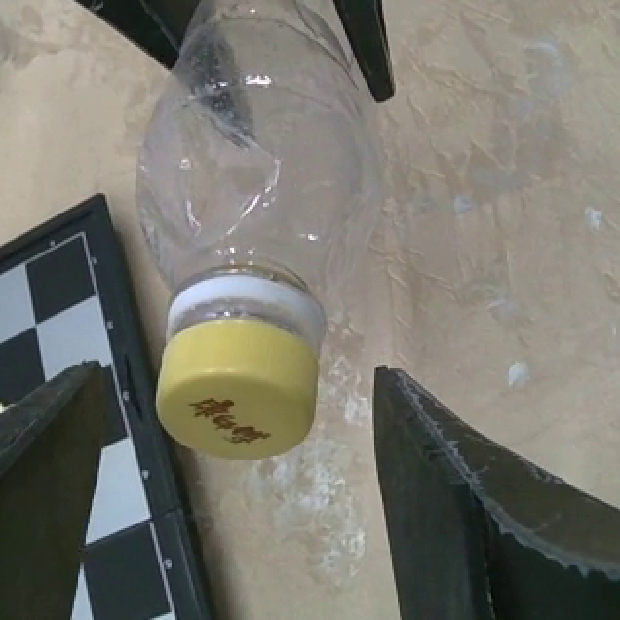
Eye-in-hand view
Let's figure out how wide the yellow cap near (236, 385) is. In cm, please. ~2.8 cm
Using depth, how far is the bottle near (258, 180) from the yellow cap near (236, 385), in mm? ~44 mm
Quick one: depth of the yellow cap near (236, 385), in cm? ~13.1 cm
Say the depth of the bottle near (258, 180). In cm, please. ~15.4 cm
